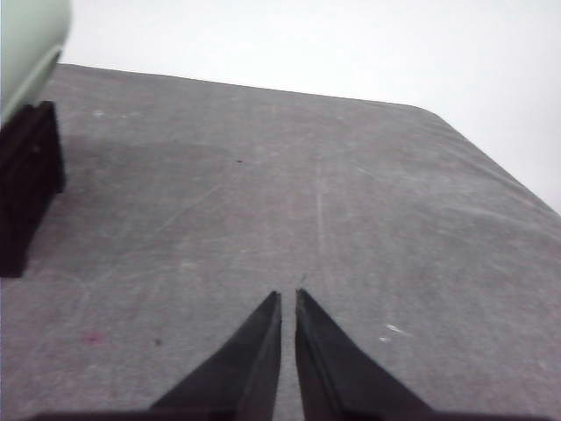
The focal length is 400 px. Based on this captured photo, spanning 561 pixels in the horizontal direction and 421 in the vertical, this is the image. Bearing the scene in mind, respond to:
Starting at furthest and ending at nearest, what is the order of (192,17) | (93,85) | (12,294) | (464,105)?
(464,105)
(192,17)
(93,85)
(12,294)

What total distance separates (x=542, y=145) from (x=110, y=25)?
32.15 inches

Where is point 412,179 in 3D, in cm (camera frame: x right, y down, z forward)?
(15.2, -3.7, 48.6)

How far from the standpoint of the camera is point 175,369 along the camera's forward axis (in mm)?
226

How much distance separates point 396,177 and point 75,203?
0.34 meters

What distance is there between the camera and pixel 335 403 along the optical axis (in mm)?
72

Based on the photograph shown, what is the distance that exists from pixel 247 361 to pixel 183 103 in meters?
0.54

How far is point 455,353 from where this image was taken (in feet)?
0.88

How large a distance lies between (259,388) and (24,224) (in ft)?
0.84

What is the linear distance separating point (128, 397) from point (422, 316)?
203 mm

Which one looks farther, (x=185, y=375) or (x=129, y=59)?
(x=129, y=59)

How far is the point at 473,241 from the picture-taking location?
0.39 meters

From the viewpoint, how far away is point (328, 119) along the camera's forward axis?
617mm

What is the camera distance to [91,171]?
38.1cm

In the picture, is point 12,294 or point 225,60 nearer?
point 12,294

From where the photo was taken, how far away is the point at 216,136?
496mm

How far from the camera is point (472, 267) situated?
357 millimetres

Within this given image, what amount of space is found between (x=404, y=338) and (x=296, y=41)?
53.5 cm

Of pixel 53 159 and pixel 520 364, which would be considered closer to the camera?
pixel 520 364

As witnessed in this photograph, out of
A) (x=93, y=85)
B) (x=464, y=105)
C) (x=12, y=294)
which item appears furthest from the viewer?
(x=464, y=105)

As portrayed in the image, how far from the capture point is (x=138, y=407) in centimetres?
20.4

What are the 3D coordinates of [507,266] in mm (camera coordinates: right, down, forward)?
(202, 52, 366)

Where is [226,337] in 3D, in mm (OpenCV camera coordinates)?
(-39, 80, 249)
